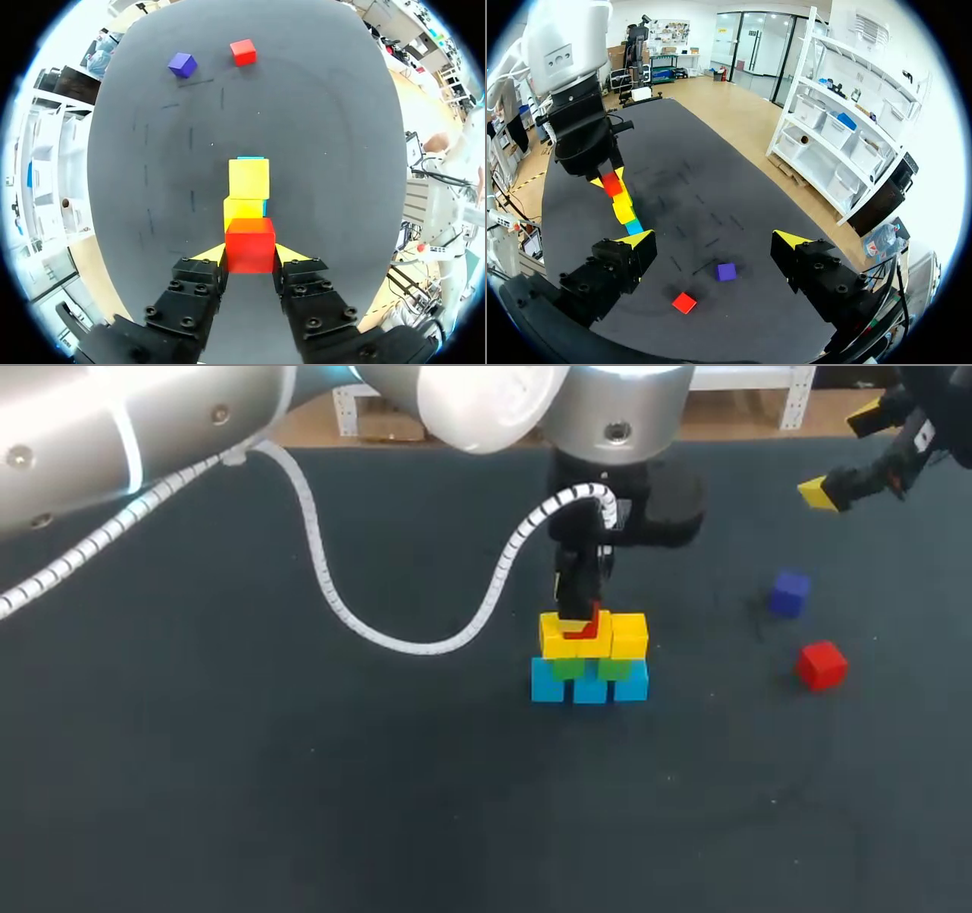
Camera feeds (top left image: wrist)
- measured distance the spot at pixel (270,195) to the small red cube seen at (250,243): 5 inches
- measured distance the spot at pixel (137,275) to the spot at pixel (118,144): 11 inches
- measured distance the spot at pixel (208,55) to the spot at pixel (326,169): 10 inches
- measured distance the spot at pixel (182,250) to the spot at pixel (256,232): 7 inches
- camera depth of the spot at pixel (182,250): 9 inches
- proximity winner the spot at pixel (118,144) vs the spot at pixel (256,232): The spot at pixel (256,232)
